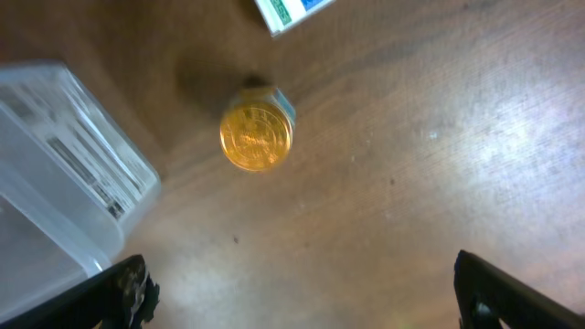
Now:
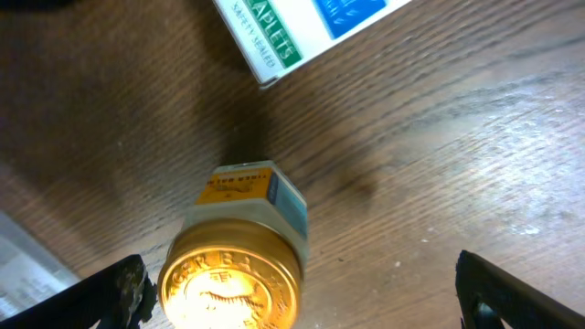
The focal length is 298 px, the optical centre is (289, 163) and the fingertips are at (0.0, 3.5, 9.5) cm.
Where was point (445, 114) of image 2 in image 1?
[375, 59]
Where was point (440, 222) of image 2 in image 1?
[376, 129]
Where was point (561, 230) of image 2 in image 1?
[450, 135]
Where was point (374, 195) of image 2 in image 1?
[335, 110]
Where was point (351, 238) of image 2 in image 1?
[322, 139]
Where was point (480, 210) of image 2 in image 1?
[399, 121]
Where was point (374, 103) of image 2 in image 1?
[334, 51]
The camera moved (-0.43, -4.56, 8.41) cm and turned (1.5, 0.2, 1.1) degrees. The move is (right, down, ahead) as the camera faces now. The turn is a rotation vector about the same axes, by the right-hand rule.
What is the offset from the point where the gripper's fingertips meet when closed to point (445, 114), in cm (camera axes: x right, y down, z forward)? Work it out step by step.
Same point in image 1: (375, 59)
Lens distortion: small
Corrected for the turn = (375, 59) rotated by (-1.5, -0.2, -1.1) degrees = (371, 66)
Shift in x = 371 - 445 = -74 px
Pixels from centre = 371 - 289 = 82 px
Depth = (focal length * move right - pixels from centre * move ahead) / shift = (298 * (-0.43) - 82 * 8.41) / (-74) = (-128.14 - 689.62) / (-74) = -817.76 / (-74) = 11.1 cm
Right of the camera = (x - centre x) * depth / focal length = (445 - 289) * 11.1 / 298 = 5.8 cm
Down from the camera = (y - centre y) * depth / focal length = (114 - 163) * 11.1 / 298 = -1.8 cm
Offset = (right, down, depth) - fingertips = (5.8, -1.8, 11.1) - (0.0, 3.5, 9.5) = (5.8, -5.3, 1.6) cm
Would closing now pinch that exact spot? no
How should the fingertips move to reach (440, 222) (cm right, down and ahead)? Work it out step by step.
Same point in image 1: (376, 129)
Lens distortion: small
Corrected for the turn = (376, 129) rotated by (-1.5, -0.2, -1.1) degrees = (374, 135)
Shift in y = 135 - 222 = -87 px
Pixels from centre = 135 - 163 = -28 px
Depth = (focal length * move down - pixels from centre * move ahead) / shift = (298 * (-4.56) - (-28) * 8.41) / (-87) = (-1358.88 - (-235.48)) / (-87) = -1123.4 / (-87) = 12.9 cm
Right of the camera = (x - centre x) * depth / focal length = (440 - 289) * 12.9 / 298 = 6.5 cm
Down from the camera = (y - centre y) * depth / focal length = (222 - 163) * 12.9 / 298 = 2.6 cm
Offset = (right, down, depth) - fingertips = (6.5, 2.6, 12.9) - (0.0, 3.5, 9.5) = (6.5, -0.9, 3.4) cm
Would closing now pinch that exact spot? no
